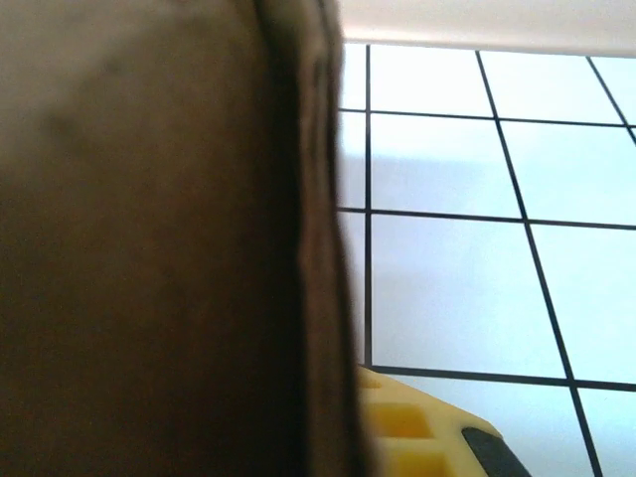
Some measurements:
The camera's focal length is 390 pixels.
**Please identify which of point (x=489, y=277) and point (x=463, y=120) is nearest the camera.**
point (x=489, y=277)

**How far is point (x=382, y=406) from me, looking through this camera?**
2.8 inches

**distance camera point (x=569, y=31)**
14.4 inches

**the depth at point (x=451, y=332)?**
8.1 inches

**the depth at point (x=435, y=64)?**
13.5 inches

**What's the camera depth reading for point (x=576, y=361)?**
7.7 inches

